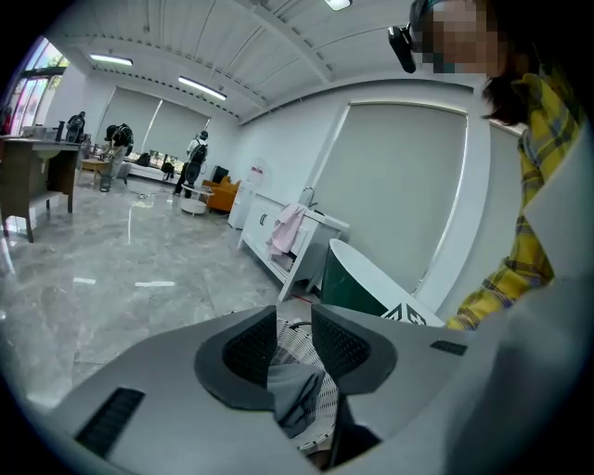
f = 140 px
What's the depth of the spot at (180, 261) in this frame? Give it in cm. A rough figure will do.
It's roughly 103 centimetres from the lens.
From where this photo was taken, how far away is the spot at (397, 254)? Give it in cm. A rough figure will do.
About 111 centimetres from the camera.
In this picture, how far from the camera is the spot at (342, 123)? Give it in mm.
Somewhere near 1585 millimetres.
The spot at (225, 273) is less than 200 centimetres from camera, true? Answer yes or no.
yes
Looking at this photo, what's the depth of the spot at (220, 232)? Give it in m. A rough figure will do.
The camera is 1.97 metres from the spot at (220, 232).
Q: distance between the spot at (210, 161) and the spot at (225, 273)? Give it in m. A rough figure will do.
4.48 metres
